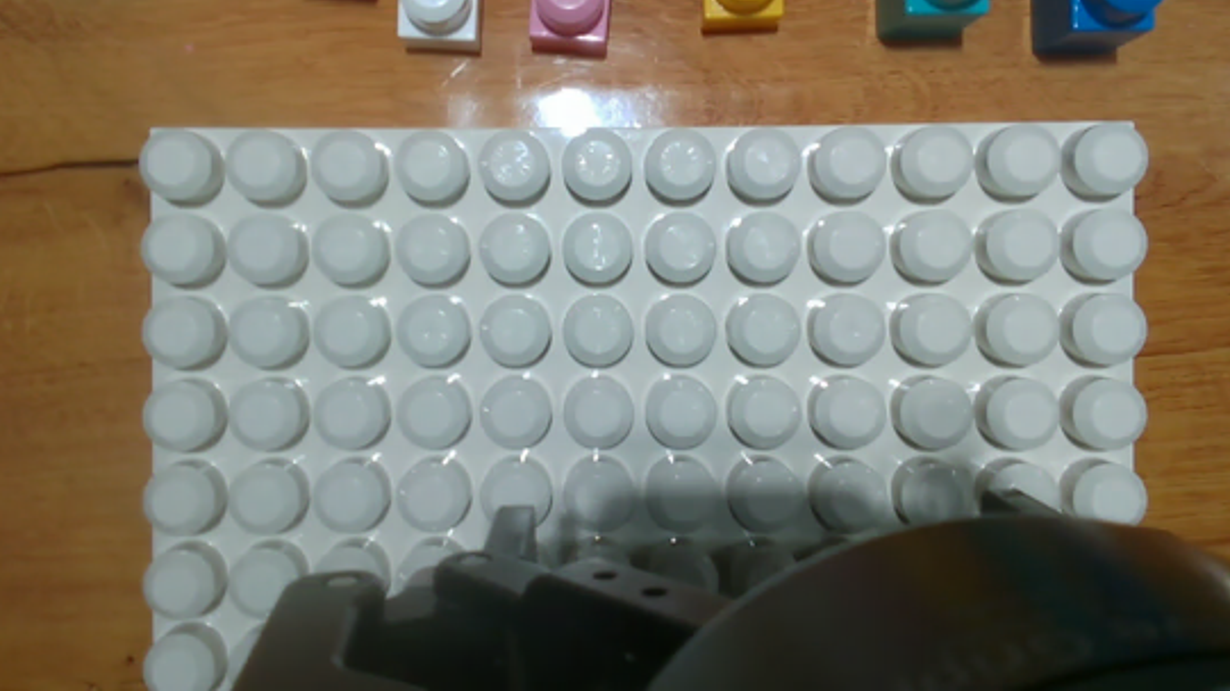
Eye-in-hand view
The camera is 42 cm above the table.
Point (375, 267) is 3 cm above the table.
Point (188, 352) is 4 cm above the table.
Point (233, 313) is 3 cm above the table.
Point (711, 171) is 4 cm above the table.
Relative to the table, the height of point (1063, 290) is 3 cm.
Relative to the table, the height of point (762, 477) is 3 cm.
